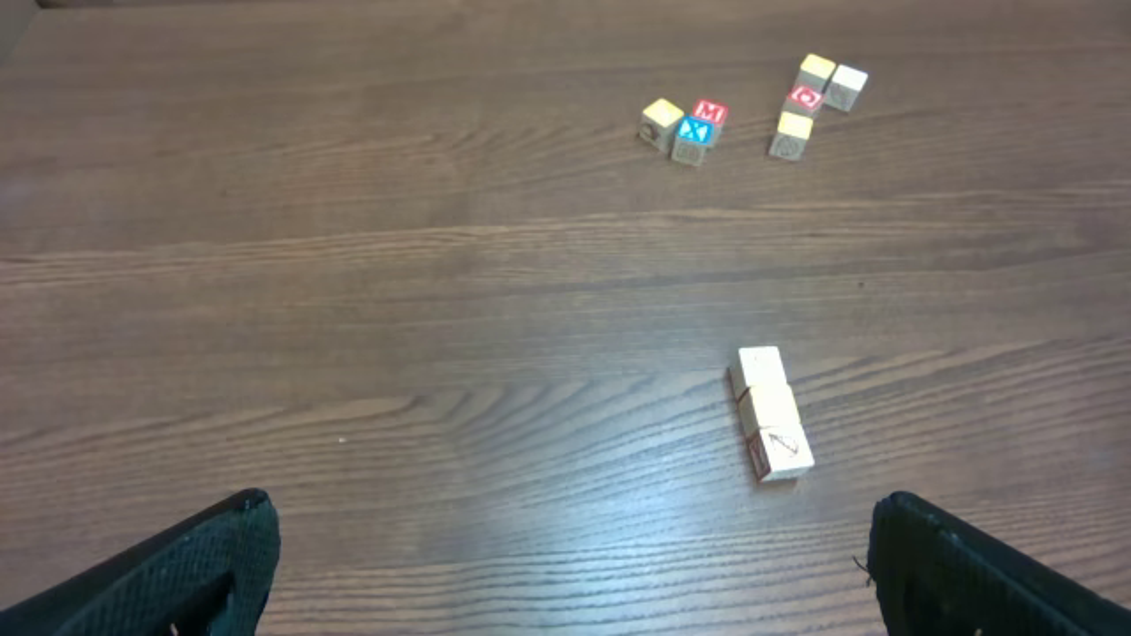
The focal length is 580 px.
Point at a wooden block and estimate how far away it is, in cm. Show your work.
Location: (661, 115)
Opposite edges: (652, 142), (667, 102)
Span in the image = √((667 - 652)² + (142 - 102)²) = 43 px
Actual span ≈ 3.9 cm
Distance from the camera = focal length × actual span / span in the image = 580 × 3.9 / 43 = 52.6 cm
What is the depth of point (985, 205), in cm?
54.0
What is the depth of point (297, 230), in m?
0.503
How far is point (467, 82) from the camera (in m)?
0.608
